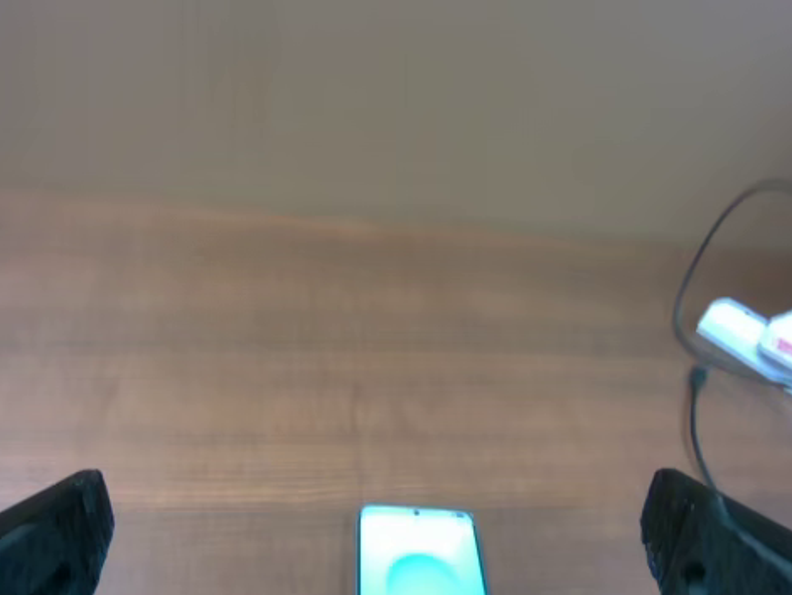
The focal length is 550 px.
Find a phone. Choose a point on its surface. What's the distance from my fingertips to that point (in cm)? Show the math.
Where the fingertips would meet: at (374, 498), depth: about 9.5 cm
Phone: at (418, 555), depth: about 29.4 cm
Ahead = object depth - fingertip depth = 29.4 - 9.5 = 19.9 cm
Right of the fingertips: about 2.2 cm
Down from the fingertips: about 10.2 cm
Total distance = sqrt(ahead^2 + right^2 + down^2) = sqrt(19.9^2 + 2.2^2 + 10.2^2) = 22.5 cm
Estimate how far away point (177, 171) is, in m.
0.580
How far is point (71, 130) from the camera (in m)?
0.539
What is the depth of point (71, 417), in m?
0.342
